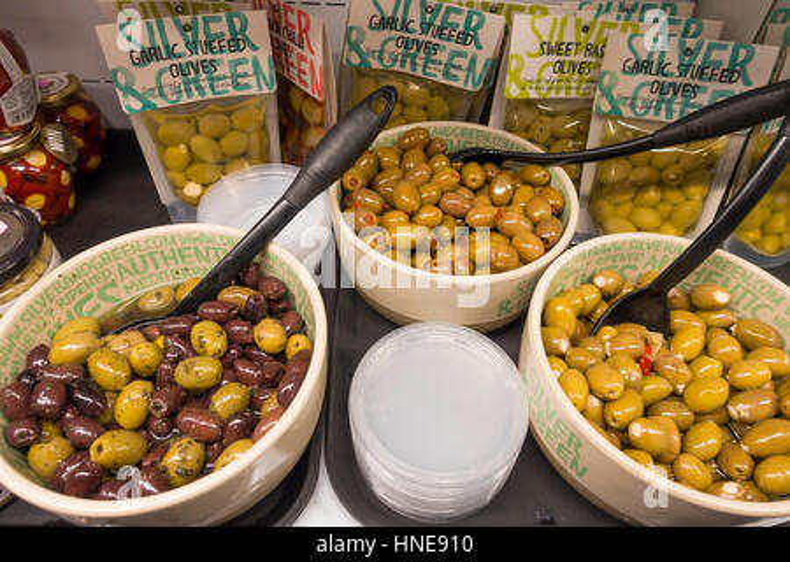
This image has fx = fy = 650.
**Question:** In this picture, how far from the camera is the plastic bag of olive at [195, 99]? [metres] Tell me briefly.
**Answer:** About 0.665 m from the camera.

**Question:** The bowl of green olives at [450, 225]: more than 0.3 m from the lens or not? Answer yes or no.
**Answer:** Yes

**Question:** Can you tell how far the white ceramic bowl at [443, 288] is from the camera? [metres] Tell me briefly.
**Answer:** Roughly 0.573 m from the viewpoint.

